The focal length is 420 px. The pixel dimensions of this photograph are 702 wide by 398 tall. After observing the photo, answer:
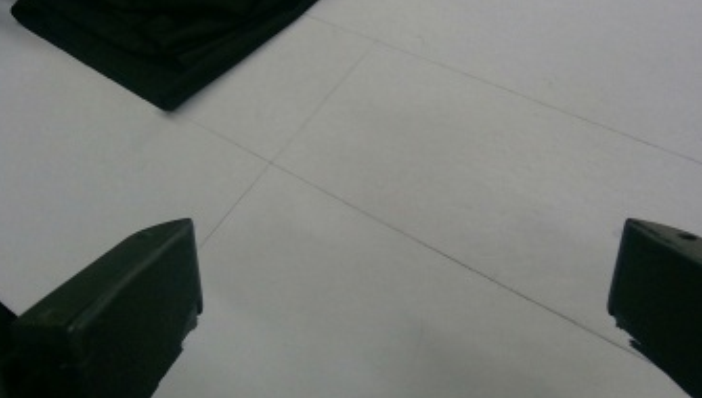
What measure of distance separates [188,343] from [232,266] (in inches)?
1.29

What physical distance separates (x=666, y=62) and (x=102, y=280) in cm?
25.8

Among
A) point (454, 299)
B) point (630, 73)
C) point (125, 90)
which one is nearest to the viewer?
point (454, 299)

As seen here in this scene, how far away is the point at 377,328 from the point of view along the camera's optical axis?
0.505 ft

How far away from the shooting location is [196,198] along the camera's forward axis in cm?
18.9

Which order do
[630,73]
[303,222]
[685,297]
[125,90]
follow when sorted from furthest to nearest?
[125,90] > [630,73] > [303,222] > [685,297]

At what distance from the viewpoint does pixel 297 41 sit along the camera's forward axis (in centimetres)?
23.4

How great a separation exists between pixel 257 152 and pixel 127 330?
0.463ft

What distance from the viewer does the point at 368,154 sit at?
0.19 m

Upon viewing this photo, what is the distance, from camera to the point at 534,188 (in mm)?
178

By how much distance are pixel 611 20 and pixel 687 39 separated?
39 mm

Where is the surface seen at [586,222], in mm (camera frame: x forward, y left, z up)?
(168, -97, -10)

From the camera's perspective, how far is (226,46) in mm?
221

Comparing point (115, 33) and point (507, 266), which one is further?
point (115, 33)

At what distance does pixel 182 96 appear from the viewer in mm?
212

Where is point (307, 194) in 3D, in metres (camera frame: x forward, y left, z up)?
(0.185, 0.019, 0.002)

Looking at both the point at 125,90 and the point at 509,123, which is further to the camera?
the point at 125,90

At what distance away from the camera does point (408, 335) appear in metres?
0.15

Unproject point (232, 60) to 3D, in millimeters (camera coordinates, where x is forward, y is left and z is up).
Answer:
(223, 63, 73)

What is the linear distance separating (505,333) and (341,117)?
122 millimetres

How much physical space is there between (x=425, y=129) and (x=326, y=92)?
0.180 feet

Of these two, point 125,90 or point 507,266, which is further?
point 125,90

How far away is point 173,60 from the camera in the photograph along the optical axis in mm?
223
